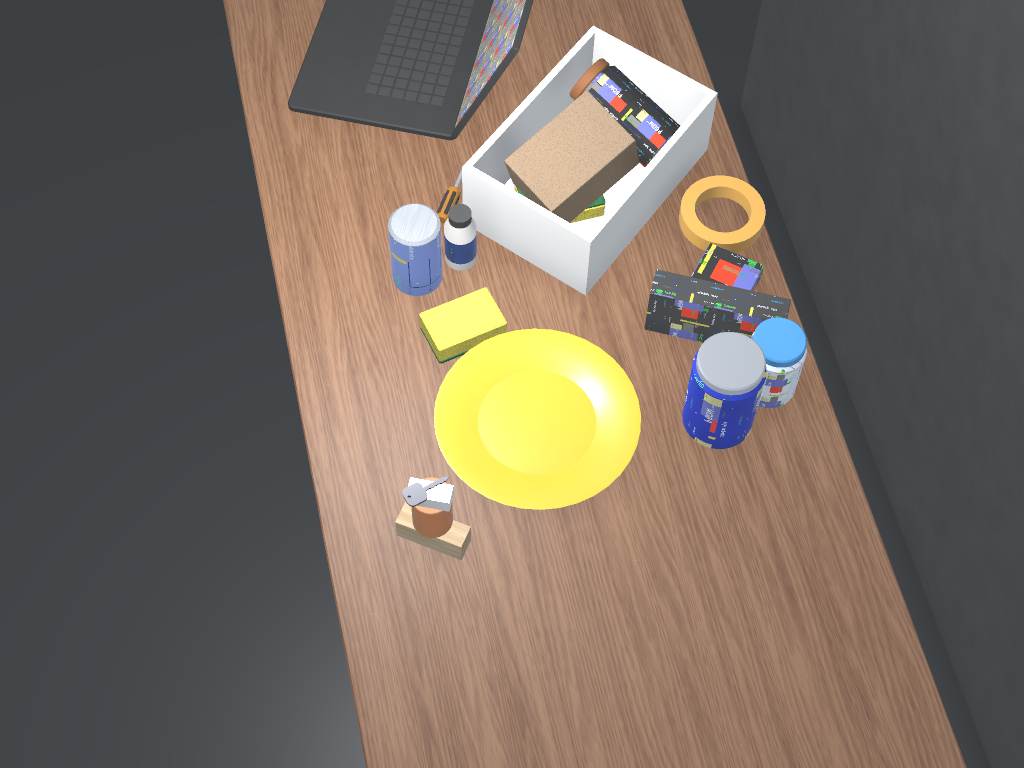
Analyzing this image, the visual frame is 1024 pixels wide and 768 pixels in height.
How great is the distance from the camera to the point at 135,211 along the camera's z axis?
3.130 meters

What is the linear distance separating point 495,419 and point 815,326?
1106 millimetres

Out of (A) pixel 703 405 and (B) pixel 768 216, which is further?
(B) pixel 768 216

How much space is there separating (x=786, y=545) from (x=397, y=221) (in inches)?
24.65

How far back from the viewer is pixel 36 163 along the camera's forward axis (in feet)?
10.446

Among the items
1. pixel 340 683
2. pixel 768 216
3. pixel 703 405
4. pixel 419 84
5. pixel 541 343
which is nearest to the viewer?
pixel 703 405

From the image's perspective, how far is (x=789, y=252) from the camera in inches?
122.20

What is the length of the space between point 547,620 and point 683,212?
60.5 centimetres

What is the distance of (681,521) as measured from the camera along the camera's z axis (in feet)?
6.639

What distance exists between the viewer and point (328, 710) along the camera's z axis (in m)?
2.644

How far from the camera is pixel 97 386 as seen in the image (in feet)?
9.638

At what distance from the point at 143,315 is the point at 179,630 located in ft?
2.034

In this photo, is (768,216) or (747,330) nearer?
(747,330)

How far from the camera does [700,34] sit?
3.372 metres

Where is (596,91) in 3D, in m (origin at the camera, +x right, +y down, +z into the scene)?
(0.111, -0.384, 2.186)

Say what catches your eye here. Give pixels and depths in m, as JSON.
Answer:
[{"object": "box", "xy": [573, 158], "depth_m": 2.145}, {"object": "bottle", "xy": [460, 238], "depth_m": 2.143}]

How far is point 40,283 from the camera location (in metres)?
3.045

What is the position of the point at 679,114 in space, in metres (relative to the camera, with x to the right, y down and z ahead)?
(0.229, -0.368, 2.277)
